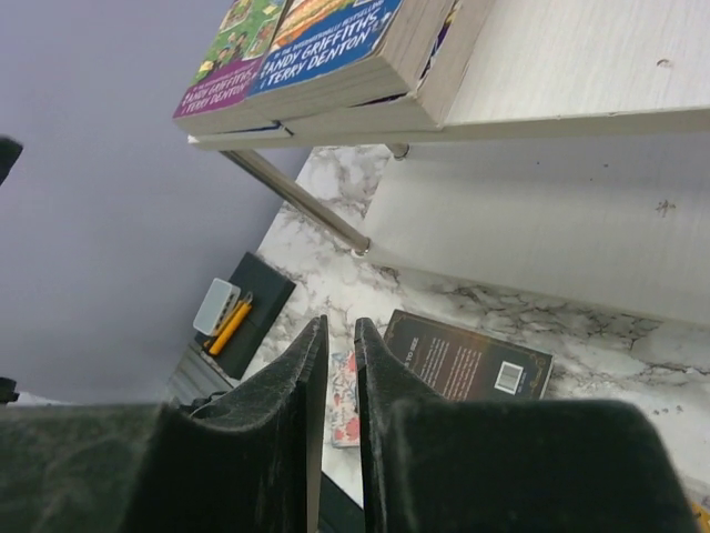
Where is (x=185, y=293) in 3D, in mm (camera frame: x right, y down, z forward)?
(-345, 48, 866)

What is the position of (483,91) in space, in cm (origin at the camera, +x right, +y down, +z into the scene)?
(6.5, -9.2, 22.4)

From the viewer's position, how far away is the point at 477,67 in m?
0.23

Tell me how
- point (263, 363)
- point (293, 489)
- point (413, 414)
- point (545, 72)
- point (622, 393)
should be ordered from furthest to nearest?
point (263, 363)
point (622, 393)
point (545, 72)
point (293, 489)
point (413, 414)

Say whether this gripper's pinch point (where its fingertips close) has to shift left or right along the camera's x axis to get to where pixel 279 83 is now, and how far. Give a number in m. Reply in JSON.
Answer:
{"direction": "left", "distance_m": 0.042}

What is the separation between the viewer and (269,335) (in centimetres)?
77.6

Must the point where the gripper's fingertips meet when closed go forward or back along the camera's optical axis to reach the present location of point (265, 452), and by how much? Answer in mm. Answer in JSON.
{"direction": "back", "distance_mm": 90}

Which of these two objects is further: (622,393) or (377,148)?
(377,148)

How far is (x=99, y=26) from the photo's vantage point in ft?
2.14

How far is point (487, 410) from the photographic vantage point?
0.111ft

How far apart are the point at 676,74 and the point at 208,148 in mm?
379

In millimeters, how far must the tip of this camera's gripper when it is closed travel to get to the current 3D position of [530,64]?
163

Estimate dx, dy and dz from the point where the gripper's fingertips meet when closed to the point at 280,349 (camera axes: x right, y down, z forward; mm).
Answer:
(-129, 117, 599)

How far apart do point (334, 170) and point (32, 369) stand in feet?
2.06

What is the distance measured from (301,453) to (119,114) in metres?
0.78

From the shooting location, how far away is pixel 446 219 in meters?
0.56

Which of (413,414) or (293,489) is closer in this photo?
(413,414)

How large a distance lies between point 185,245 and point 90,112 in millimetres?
274

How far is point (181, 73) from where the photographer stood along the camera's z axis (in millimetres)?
750

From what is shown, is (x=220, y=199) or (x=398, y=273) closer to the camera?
(x=398, y=273)

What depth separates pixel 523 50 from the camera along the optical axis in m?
0.22

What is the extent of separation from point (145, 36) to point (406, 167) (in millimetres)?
477

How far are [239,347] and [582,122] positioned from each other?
69.6 cm

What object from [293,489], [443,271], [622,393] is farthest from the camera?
[443,271]

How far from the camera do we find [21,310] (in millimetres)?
682

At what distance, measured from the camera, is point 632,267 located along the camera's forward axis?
1.358 feet

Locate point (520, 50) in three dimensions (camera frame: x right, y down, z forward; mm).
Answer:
(83, -112, 220)
